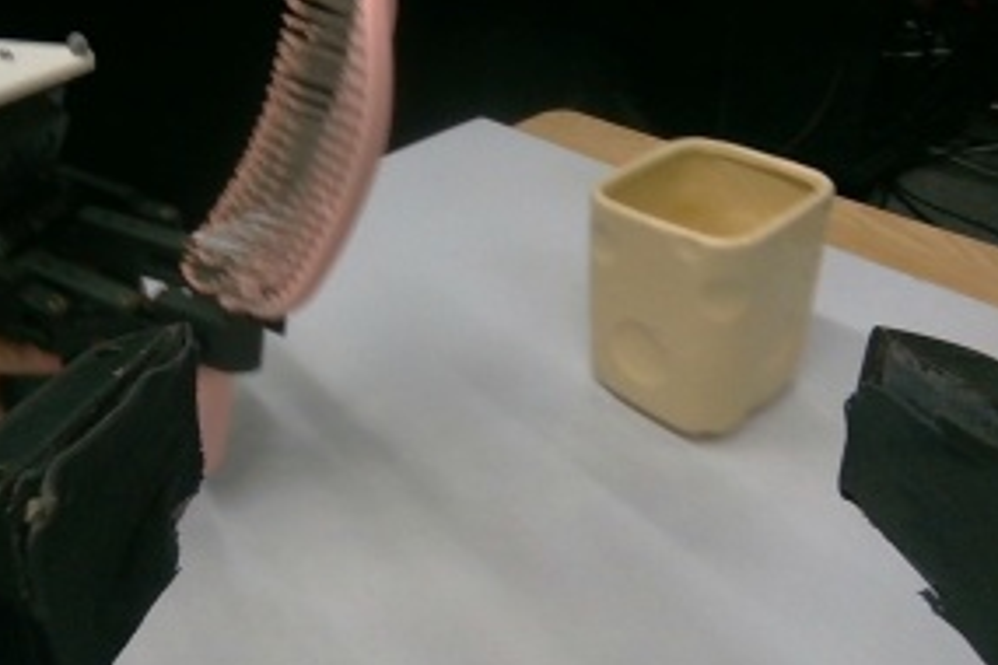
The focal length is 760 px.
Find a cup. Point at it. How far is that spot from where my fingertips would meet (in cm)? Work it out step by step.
Where the fingertips would meet: pixel (503, 365), depth ≈ 11.2 cm
Cup: pixel (709, 211), depth ≈ 37.2 cm
Forward = object depth - fingertip depth = 37.2 - 11.2 = 26.0 cm
Right of the fingertips ≈ 12.1 cm
Down from the fingertips ≈ -6.0 cm
Straight-line distance = sqrt(forward^2 + right^2 + down^2) = sqrt(26.0^2 + 12.1^2 + (-6.0)^2) = 29.3 cm
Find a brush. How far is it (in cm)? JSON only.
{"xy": [267, 243], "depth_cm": 23.9}
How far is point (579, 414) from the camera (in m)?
0.376
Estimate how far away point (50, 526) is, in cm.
6.3
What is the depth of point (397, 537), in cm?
32.9
